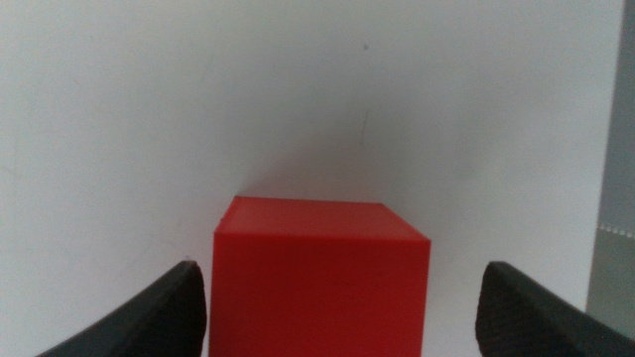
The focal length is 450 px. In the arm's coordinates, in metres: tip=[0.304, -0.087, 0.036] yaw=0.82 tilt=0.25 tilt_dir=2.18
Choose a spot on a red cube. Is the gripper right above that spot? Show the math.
Red cube: at (319, 278)
Where the gripper would land: (342, 297)
Offset right in the picture ≈ -0.007 m
Offset up in the picture ≈ 0.012 m
Picture right, in the arm's axes = (cos(yaw), sin(yaw)) = (cos(0.82), sin(0.82)) = (0.682, 0.731)
Picture up, in the arm's axes = (-sin(yaw), cos(yaw)) = (-0.731, 0.682)
Move = offset right × picture right + offset up × picture up = -0.007 × (0.682, 0.731) + 0.012 × (-0.731, 0.682) = (-0.014, 0.003) m
Target = tip + move = (0.304, -0.087) + (-0.014, 0.003) = (0.290, -0.084) m
Length of the move = √((-0.014)² + 0.003²) = 0.014 m
Lined up (within 0.02 m)? 0.014 < 0.02, so yes
